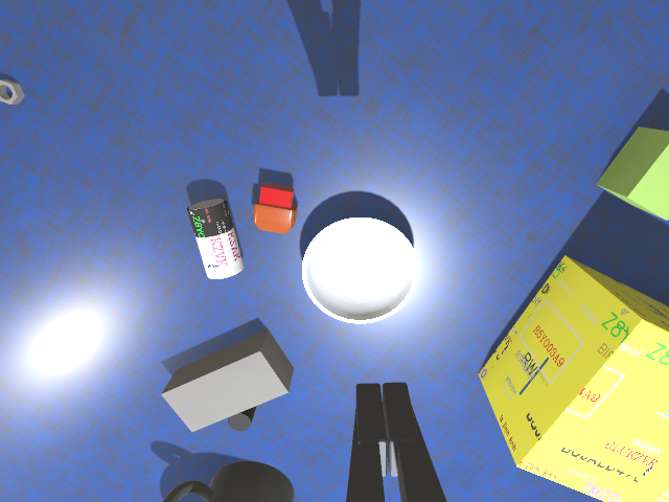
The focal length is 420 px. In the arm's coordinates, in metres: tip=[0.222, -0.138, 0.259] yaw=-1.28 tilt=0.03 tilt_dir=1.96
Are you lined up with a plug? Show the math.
Plug: at (275, 208)
Going straight down, the gripper lands at: (368, 242)
Offset right in the picture ~ -0.062 m
Offset up in the picture ~ 0.031 m
Picture right, in the arm's axes = (cos(yaw), sin(yaw)) = (cos(-1.28), sin(-1.28)) = (0.287, -0.958)
Picture up, in the arm's axes = (-sin(yaw), cos(yaw)) = (0.958, 0.287)
Move = offset right * picture right + offset up * picture up = -0.062 * (0.287, -0.958) + 0.031 * (0.958, 0.287) = (0.012, 0.068) m
Goal = tip + move = (0.222, -0.138) + (0.012, 0.068) = (0.234, -0.070) m
Distance to move = sqrt(0.012**2 + 0.068**2) = 0.069 m
Lined up (within 0.02 m)? 0.069 >= 0.02, so no
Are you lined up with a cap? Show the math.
Cap: at (241, 419)
Going straight down, the gripper lands at: (368, 242)
Offset right in the picture ~ -0.103 m
Offset up in the picture ~ -0.138 m
Picture right, in the arm's axes = (cos(yaw), sin(yaw)) = (cos(-1.28), sin(-1.28)) = (0.287, -0.958)
Picture up, in the arm's axes = (-sin(yaw), cos(yaw)) = (0.958, 0.287)
Move = offset right * picture right + offset up * picture up = -0.103 * (0.287, -0.958) + (-0.138) * (0.958, 0.287) = (-0.162, 0.059) m
Goal = tip + move = (0.222, -0.138) + (-0.162, 0.059) = (0.060, -0.079) m
Distance to move = sqrt((-0.162)**2 + 0.059**2) = 0.172 m
Lined up (within 0.02 m)? 0.172 >= 0.02, so no
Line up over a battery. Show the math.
Battery: at (215, 237)
Going straight down, the gripper lands at: (368, 242)
Offset right in the picture ~ -0.101 m
Offset up in the picture ~ 0.014 m
Picture right, in the arm's axes = (cos(yaw), sin(yaw)) = (cos(-1.28), sin(-1.28)) = (0.287, -0.958)
Picture up, in the arm's axes = (-sin(yaw), cos(yaw)) = (0.958, 0.287)
Move = offset right * picture right + offset up * picture up = -0.101 * (0.287, -0.958) + 0.014 * (0.958, 0.287) = (-0.016, 0.101) m
Goal = tip + move = (0.222, -0.138) + (-0.016, 0.101) = (0.206, -0.037) m
Distance to move = sqrt((-0.016)**2 + 0.101**2) = 0.102 m
Lined up before moving (within 0.02 m)? 0.102 >= 0.02, so no
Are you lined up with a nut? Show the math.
Nut: at (3, 94)
Going straight down, the gripper lands at: (368, 242)
Offset right in the picture ~ -0.230 m
Offset up in the picture ~ 0.105 m
Picture right, in the arm's axes = (cos(yaw), sin(yaw)) = (cos(-1.28), sin(-1.28)) = (0.287, -0.958)
Picture up, in the arm's axes = (-sin(yaw), cos(yaw)) = (0.958, 0.287)
Move = offset right * picture right + offset up * picture up = -0.230 * (0.287, -0.958) + 0.105 * (0.958, 0.287) = (0.035, 0.250) m
Goal = tip + move = (0.222, -0.138) + (0.035, 0.250) = (0.257, 0.112) m
Distance to move = sqrt(0.035**2 + 0.250**2) = 0.252 m
Lined up (within 0.02 m)? 0.252 >= 0.02, so no
